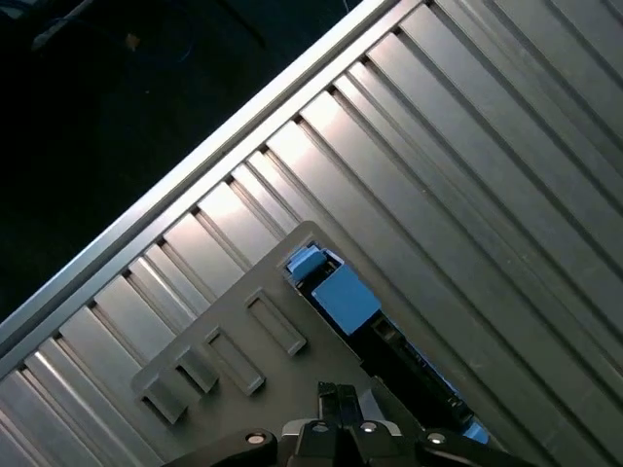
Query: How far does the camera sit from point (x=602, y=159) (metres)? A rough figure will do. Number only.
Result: 0.34
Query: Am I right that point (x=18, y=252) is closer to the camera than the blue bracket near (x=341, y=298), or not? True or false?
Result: false
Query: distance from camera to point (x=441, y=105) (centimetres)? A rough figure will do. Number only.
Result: 34
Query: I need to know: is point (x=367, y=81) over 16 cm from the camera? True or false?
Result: true
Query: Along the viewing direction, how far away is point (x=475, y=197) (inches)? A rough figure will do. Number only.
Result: 13
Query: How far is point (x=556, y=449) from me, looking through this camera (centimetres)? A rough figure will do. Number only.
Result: 33
